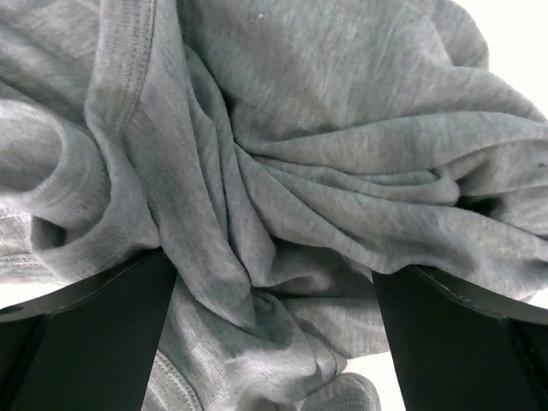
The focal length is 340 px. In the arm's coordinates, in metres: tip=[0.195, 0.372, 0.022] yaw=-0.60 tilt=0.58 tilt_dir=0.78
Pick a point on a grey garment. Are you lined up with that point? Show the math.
Grey garment: pixel (300, 145)
Where the gripper would land: (272, 249)
Offset right in the image: about 0.008 m
Offset up in the image: about 0.048 m
Image right, in the arm's axes = (cos(yaw), sin(yaw)) = (cos(-0.60), sin(-0.60)) = (0.825, -0.565)
Image up, in the arm's axes = (-sin(yaw), cos(yaw)) = (0.565, 0.825)
Move = offset right * image right + offset up * image up = 0.008 * (0.825, -0.565) + 0.048 * (0.565, 0.825) = (0.034, 0.035) m
New position = tip + move = (0.195, 0.372) + (0.034, 0.035) = (0.229, 0.407) m
Distance to move = sqrt(0.034^2 + 0.035^2) = 0.049 m
Lined up (within 0.02 m)? 0.049 >= 0.02, so no
